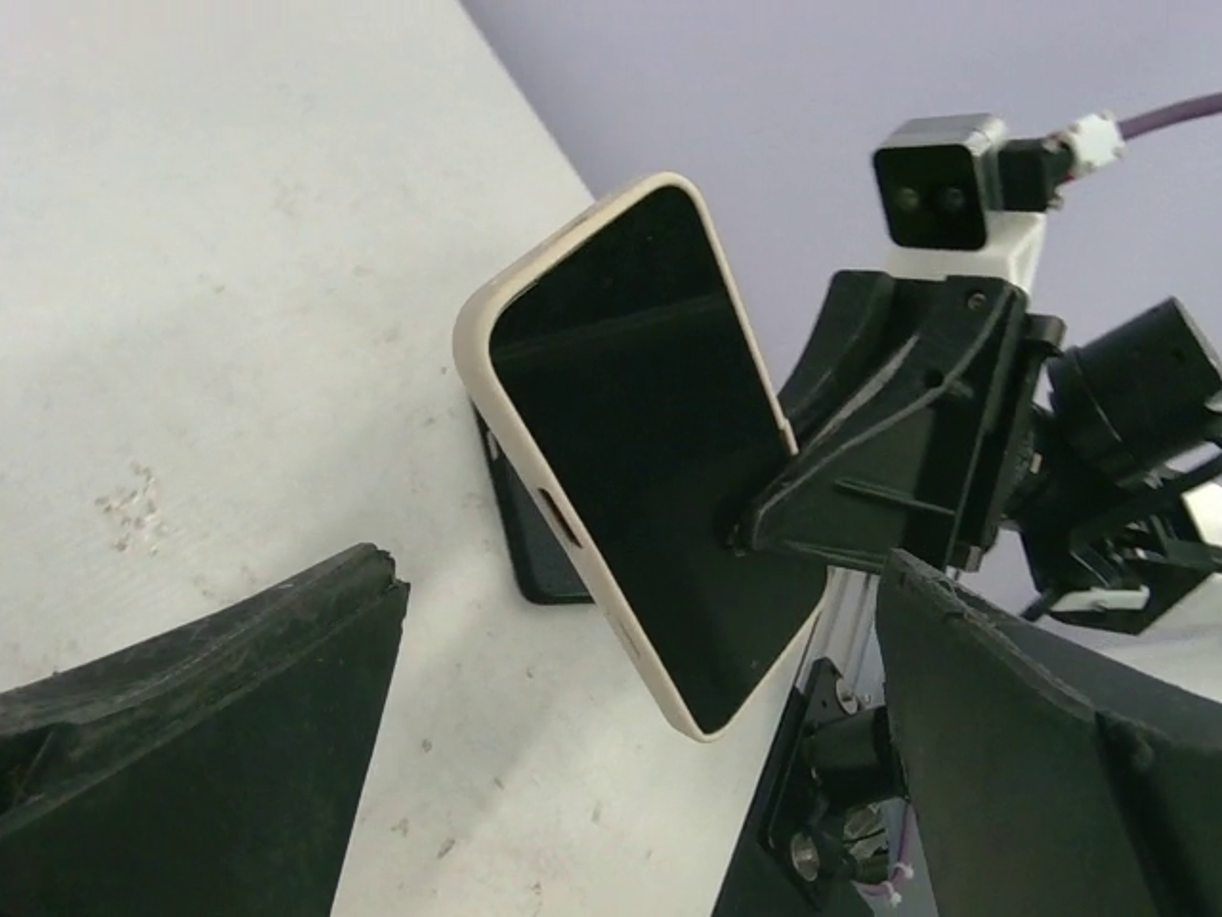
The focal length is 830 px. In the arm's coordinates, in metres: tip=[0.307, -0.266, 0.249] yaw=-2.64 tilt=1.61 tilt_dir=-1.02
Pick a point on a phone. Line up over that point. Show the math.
Phone: at (611, 371)
Where the gripper would land: (97, 844)
Error right in the picture ≈ -0.002 m
Error up in the picture ≈ 0.056 m
Picture right, in the arm's axes = (cos(yaw), sin(yaw)) = (cos(-2.64), sin(-2.64)) = (-0.877, -0.481)
Picture up, in the arm's axes = (-sin(yaw), cos(yaw)) = (0.481, -0.877)
Move = error right × picture right + error up × picture up = -0.002 × (-0.877, -0.481) + 0.056 × (0.481, -0.877) = (0.029, -0.048) m
Goal = tip + move = (0.307, -0.266) + (0.029, -0.048) = (0.336, -0.314) m
Length of the move = √(0.029² + (-0.048)²) = 0.056 m
Already lined up (within 0.02 m)? 0.056 ≥ 0.02, so no
